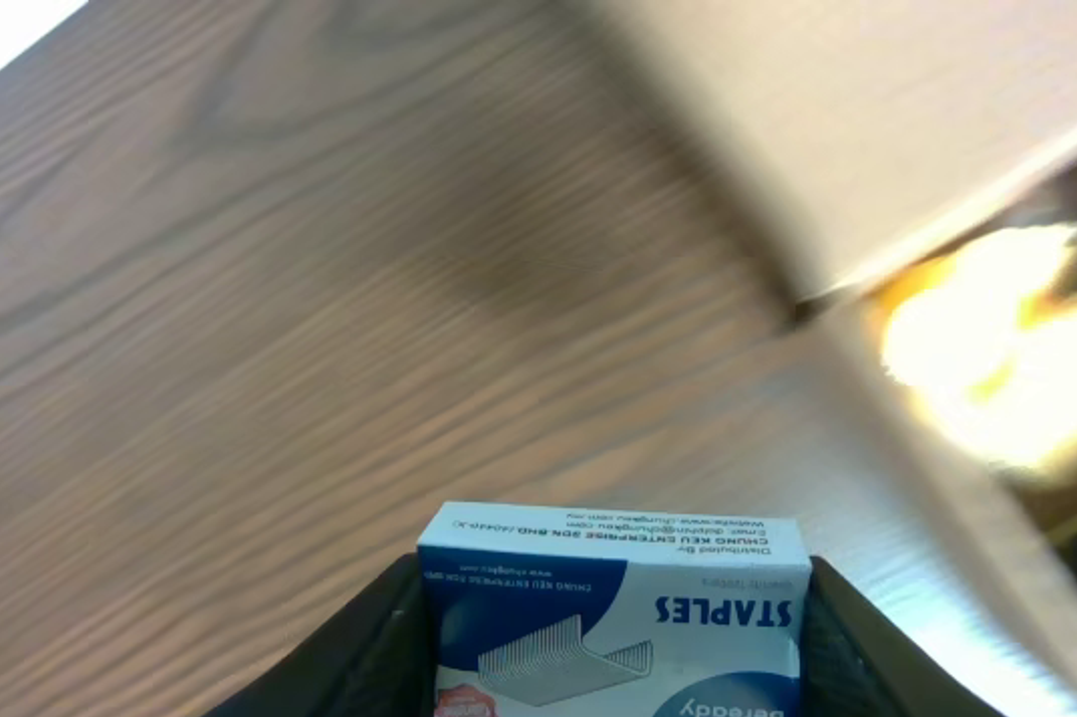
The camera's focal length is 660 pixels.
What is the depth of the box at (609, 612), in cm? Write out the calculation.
True span ≈ 4.8 cm
Opposite edges: (431, 612), (802, 612)
Span in pixels = 802 - 431 = 371 px
Distance from the camera = focal length * true span / span in pixels = 660 * 4.8 / 371 = 8.5 cm
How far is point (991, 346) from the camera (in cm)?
22.4
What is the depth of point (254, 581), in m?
0.293
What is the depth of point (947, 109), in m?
0.257
